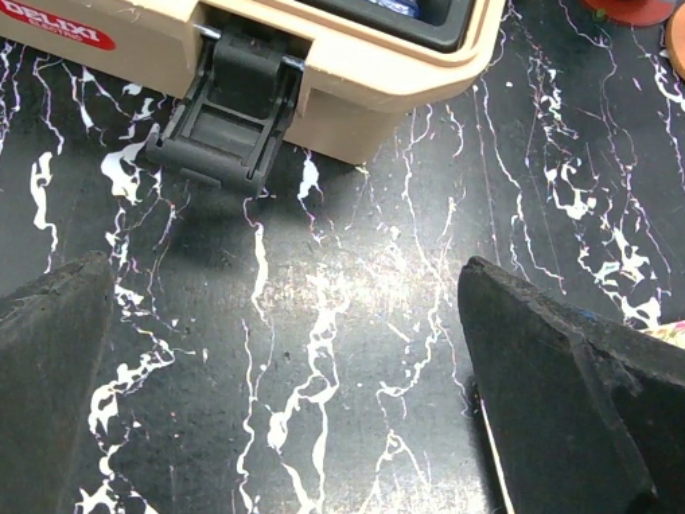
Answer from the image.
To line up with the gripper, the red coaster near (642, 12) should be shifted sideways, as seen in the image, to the left.
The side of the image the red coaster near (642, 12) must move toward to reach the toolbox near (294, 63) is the left.
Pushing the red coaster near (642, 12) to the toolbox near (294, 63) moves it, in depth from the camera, closer
